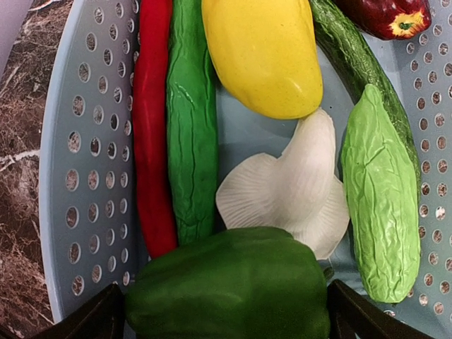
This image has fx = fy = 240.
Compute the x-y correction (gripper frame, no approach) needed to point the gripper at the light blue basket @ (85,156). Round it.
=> 2 in left, 2 in up
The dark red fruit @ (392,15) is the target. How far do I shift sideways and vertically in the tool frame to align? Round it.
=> 4 in right, 5 in up
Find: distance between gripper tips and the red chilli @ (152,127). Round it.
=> approximately 4 in
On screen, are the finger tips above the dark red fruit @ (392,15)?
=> no
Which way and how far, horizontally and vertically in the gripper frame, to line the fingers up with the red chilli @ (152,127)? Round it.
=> 2 in left, 2 in up
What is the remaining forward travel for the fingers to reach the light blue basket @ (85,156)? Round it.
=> approximately 1 in
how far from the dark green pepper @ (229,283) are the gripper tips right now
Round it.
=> approximately 1 in
